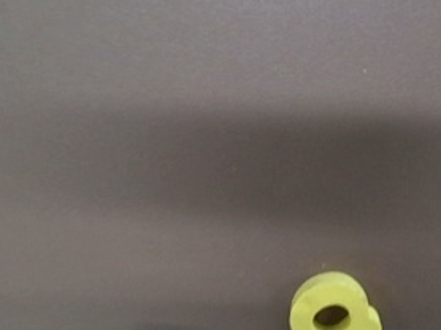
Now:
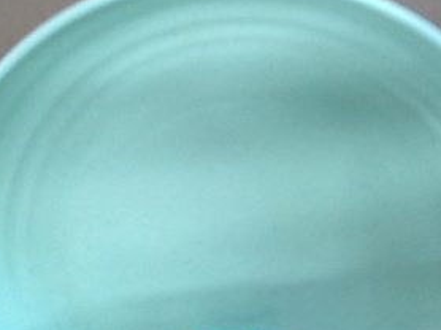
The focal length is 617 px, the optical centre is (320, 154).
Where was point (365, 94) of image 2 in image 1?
out of view
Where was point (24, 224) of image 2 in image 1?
out of view
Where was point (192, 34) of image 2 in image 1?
out of view
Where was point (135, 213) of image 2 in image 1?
out of view
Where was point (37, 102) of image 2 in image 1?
out of view
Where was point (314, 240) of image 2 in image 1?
out of view
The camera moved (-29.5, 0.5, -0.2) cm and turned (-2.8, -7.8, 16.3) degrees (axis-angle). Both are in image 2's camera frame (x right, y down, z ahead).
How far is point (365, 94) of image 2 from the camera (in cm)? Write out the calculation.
Match in image 1: out of view, so can't triangulate
Depth by eye: about 18.8 cm
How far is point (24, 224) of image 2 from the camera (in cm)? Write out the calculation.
Match in image 1: out of view, so can't triangulate
Depth by eye: about 20.0 cm
